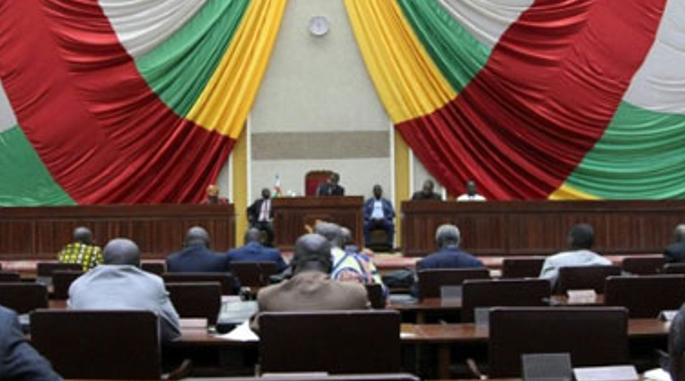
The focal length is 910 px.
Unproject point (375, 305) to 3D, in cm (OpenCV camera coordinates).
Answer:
(16, 56, 446)

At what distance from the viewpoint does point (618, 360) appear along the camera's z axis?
3.02m

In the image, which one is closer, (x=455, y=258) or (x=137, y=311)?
(x=137, y=311)

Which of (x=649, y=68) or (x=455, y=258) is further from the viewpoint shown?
(x=649, y=68)

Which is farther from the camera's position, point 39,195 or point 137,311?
point 39,195

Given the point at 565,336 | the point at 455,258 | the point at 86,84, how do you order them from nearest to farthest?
1. the point at 565,336
2. the point at 455,258
3. the point at 86,84

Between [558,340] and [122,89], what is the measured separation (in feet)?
32.3

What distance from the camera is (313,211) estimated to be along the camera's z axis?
10657mm

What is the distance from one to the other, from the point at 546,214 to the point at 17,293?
7565 mm

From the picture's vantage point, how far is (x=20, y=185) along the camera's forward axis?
1226 centimetres

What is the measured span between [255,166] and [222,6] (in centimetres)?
228

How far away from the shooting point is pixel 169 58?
1202 cm

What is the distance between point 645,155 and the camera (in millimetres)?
12373

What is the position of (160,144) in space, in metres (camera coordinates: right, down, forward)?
(-2.41, -0.61, 12.06)

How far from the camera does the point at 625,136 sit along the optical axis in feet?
40.3

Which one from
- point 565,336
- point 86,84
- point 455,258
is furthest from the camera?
point 86,84

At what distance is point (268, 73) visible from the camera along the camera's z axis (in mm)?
12894

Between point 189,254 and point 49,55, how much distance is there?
693cm

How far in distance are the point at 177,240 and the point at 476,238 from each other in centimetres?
354

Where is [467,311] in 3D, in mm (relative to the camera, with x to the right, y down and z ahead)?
(595, 574, 4380)

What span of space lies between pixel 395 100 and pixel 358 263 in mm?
7922

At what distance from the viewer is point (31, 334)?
3099 mm

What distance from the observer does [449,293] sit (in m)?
4.90
